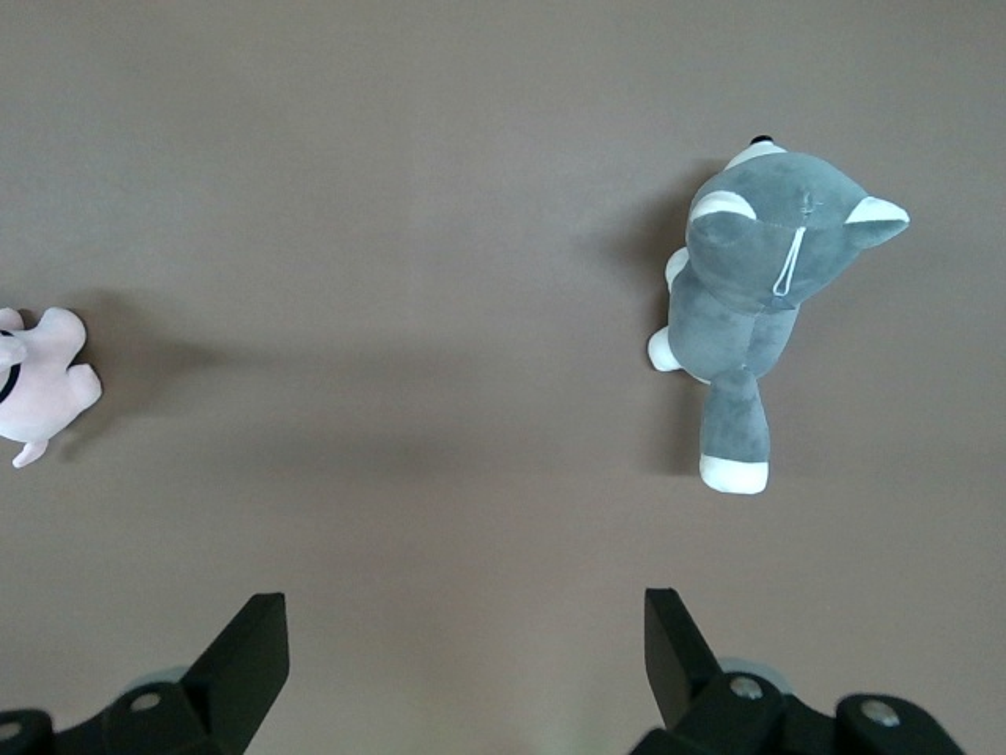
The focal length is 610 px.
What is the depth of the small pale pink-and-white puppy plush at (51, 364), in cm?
54.9
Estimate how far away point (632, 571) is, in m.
0.608
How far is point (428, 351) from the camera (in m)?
0.570
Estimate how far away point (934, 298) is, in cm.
55.6
